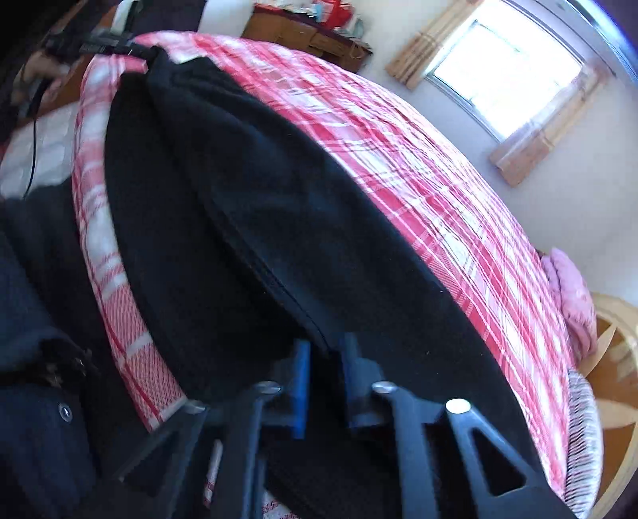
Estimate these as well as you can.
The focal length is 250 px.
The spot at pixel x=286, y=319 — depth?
I'd estimate 0.126 meters.
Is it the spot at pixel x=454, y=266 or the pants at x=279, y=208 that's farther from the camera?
My answer is the spot at pixel x=454, y=266.
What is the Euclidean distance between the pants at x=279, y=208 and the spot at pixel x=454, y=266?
Around 0.217 meters, point to point.
